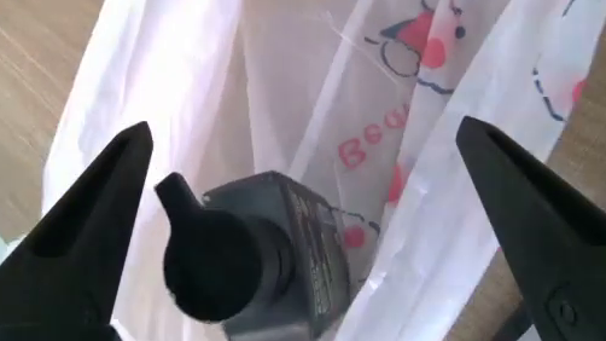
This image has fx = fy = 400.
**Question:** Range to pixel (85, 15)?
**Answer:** ~28.6 cm

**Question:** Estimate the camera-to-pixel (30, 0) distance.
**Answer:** ~30.6 cm

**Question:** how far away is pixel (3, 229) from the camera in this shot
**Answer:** ~25.6 cm

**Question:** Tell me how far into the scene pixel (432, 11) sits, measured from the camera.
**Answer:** ~20.6 cm

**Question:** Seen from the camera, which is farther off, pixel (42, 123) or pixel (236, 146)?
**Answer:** pixel (42, 123)

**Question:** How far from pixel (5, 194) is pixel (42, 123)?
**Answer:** ~5.6 cm

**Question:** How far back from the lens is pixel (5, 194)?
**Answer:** ~26.3 cm

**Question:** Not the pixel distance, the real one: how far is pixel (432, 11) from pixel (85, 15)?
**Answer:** ~25.1 cm

